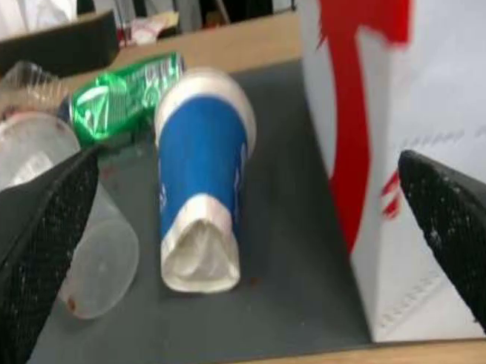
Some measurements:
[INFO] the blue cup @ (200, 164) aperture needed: 6 cm
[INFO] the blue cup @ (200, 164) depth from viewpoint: 26 cm
